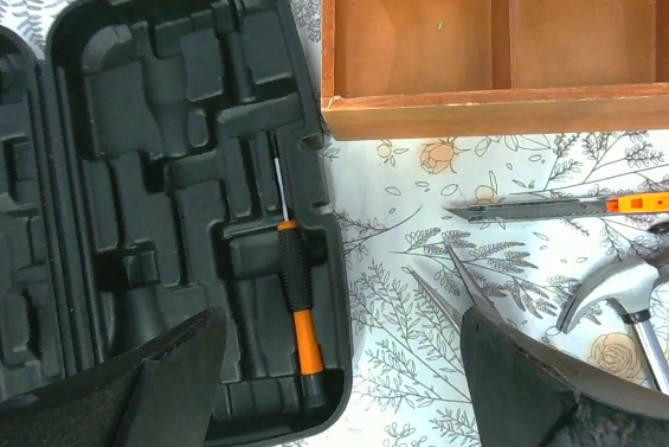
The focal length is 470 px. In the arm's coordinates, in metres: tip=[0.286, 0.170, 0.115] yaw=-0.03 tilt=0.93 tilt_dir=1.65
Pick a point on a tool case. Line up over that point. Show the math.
Tool case: pixel (122, 214)
Where the gripper would land: (374, 303)
Error right in the image ≈ -0.138 m
Error up in the image ≈ 0.050 m
Image right, in the arm's axes = (cos(yaw), sin(yaw)) = (cos(-0.03), sin(-0.03)) = (1.000, -0.030)
Image up, in the arm's axes = (-sin(yaw), cos(yaw)) = (0.030, 1.000)
Move = error right × image right + error up × image up = -0.138 × (1.000, -0.030) + 0.050 × (0.030, 1.000) = (-0.137, 0.054) m
Goal = tip + move = (0.286, 0.170) + (-0.137, 0.054) = (0.149, 0.224) m
Length of the move = √((-0.137)² + 0.054²) = 0.147 m
Lined up to begin with (within 0.02 m)? 0.147 ≥ 0.02, so no
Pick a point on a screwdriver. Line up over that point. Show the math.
Screwdriver: pixel (294, 257)
Where the gripper would land: (374, 303)
Error right in the image ≈ -0.038 m
Error up in the image ≈ 0.025 m
Image right, in the arm's axes = (cos(yaw), sin(yaw)) = (cos(-0.03), sin(-0.03)) = (1.000, -0.030)
Image up, in the arm's axes = (-sin(yaw), cos(yaw)) = (0.030, 1.000)
Move = error right × image right + error up × image up = -0.038 × (1.000, -0.030) + 0.025 × (0.030, 1.000) = (-0.037, 0.026) m
Goal = tip + move = (0.286, 0.170) + (-0.037, 0.026) = (0.249, 0.196) m
Length of the move = √((-0.037)² + 0.026²) = 0.045 m
Lined up to begin with (within 0.02 m)? 0.045 ≥ 0.02, so no
